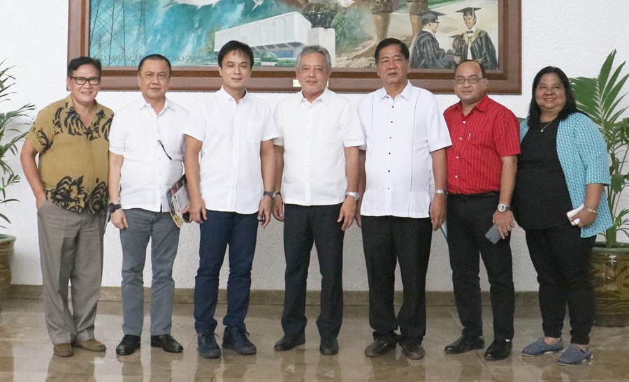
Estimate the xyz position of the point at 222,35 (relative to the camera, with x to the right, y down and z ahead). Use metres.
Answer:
(-0.57, -0.96, 4.23)

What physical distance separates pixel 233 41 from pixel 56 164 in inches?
38.6

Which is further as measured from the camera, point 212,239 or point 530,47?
point 530,47

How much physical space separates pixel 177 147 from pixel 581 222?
6.09 feet

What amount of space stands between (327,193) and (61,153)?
4.02 ft

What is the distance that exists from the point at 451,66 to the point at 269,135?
1529mm

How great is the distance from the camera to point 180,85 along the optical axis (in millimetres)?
4254

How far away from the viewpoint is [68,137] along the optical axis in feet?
10.3

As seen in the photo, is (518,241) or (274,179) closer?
(274,179)

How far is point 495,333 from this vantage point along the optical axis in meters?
3.23

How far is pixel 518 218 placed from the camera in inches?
126

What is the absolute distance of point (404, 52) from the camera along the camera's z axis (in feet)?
10.4

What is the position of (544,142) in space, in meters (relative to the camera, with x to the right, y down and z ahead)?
(1.04, -0.22, 3.11)

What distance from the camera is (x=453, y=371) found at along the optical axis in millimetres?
3008

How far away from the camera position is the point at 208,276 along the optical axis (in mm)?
3195

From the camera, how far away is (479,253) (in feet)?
11.2

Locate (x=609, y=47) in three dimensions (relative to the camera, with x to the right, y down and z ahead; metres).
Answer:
(1.84, -0.90, 4.29)

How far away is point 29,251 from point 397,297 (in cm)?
238

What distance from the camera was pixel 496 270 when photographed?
10.5ft

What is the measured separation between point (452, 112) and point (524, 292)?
5.35 ft

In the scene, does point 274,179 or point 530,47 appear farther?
point 530,47
